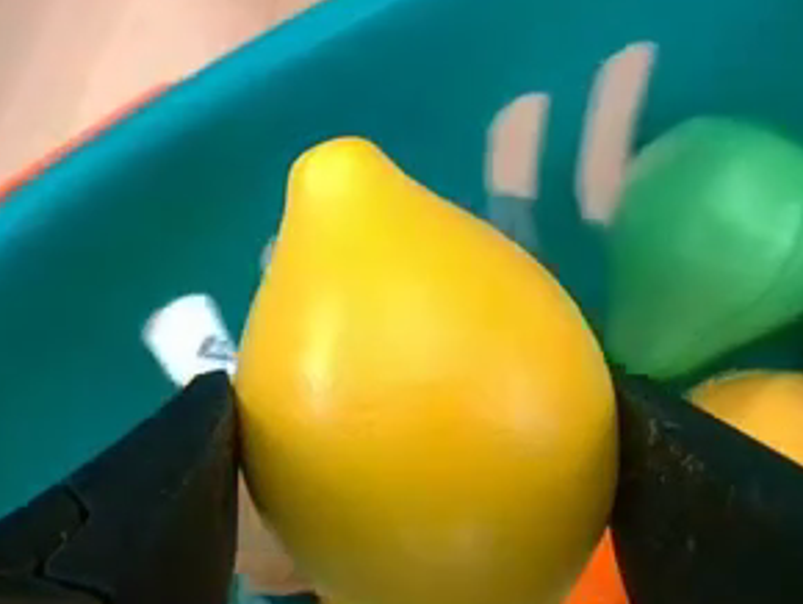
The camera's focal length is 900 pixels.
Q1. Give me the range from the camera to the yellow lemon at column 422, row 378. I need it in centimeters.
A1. I'd say 9.0 cm.

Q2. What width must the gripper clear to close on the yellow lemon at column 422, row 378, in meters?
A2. roughly 0.043 m

